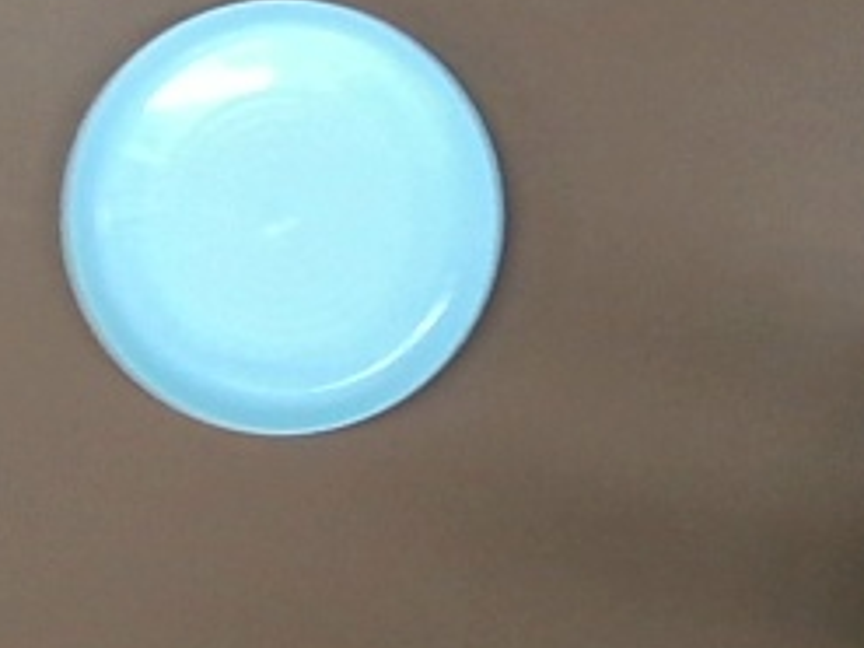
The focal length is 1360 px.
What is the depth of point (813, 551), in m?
0.595
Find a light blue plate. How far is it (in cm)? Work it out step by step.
Position in the image: (281, 211)
Endpoints: (64, 217), (501, 217)
Span in pixels = 501 - 64 = 437 px
Real span ≈ 18.9 cm
Depth = focal length · real span / span in pixels = 1360 · 18.9 / 437 = 58.8 cm
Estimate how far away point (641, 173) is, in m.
0.589
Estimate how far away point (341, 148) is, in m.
0.588
